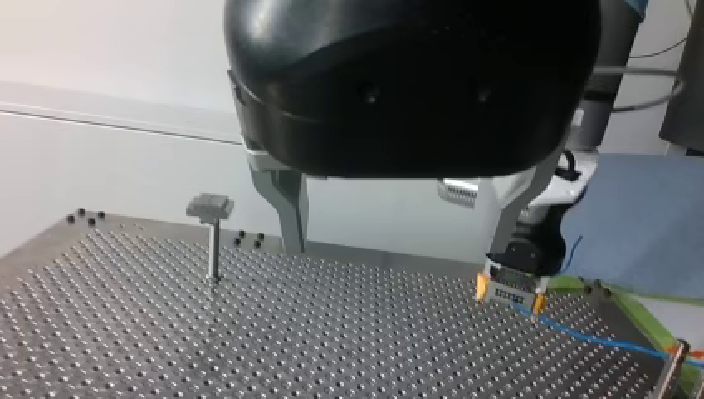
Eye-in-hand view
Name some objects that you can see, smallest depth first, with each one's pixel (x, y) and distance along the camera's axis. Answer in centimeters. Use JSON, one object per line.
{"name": "gray metal post", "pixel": [210, 208], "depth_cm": 55.6}
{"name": "metal rod", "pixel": [213, 275], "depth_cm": 63.4}

